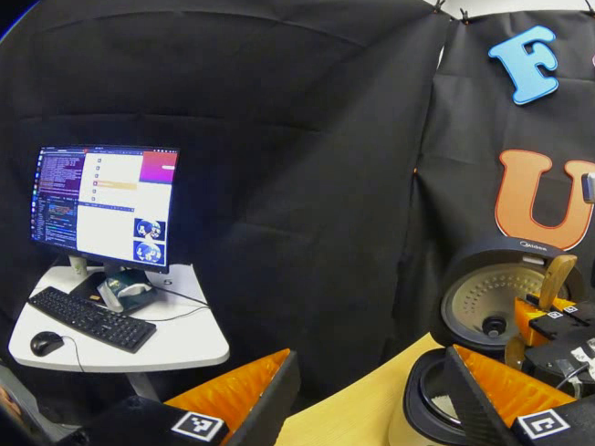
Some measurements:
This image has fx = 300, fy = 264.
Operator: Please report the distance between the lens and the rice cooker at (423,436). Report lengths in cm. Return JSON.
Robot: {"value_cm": 22.0}
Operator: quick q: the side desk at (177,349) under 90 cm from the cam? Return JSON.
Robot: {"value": true}
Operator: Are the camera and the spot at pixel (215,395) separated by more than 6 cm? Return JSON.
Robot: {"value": true}
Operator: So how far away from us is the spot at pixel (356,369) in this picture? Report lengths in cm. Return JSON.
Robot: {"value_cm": 96.3}
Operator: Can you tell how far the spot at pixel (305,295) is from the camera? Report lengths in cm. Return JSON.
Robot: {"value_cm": 89.6}
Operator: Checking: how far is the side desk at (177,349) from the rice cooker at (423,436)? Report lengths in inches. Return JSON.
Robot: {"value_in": 18.0}
